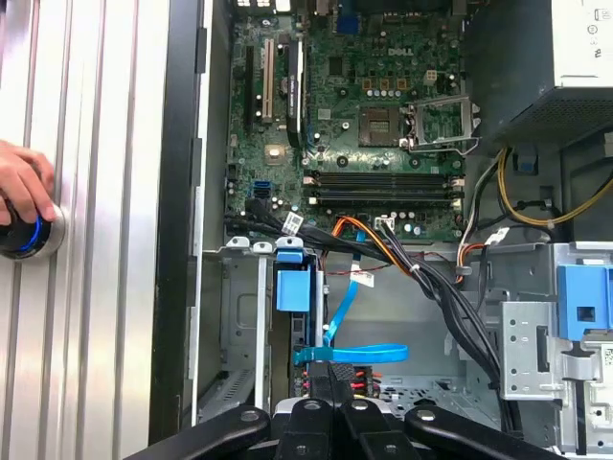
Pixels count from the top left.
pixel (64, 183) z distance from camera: 42.4 cm
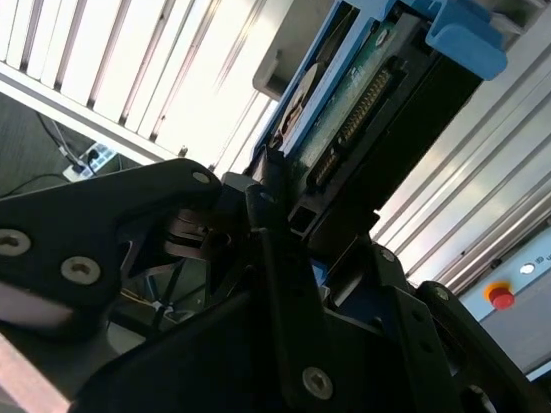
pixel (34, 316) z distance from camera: 6.3 cm
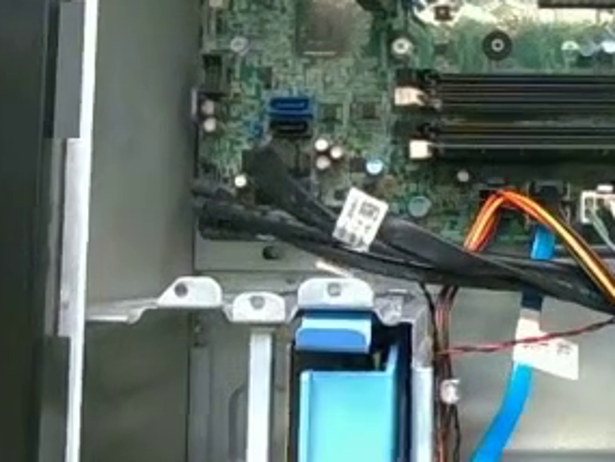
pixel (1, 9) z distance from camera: 20.1 cm
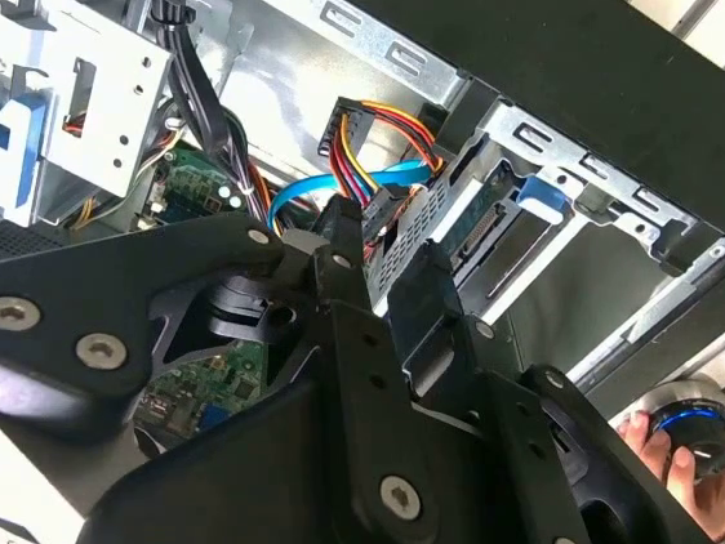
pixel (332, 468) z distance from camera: 6.8 cm
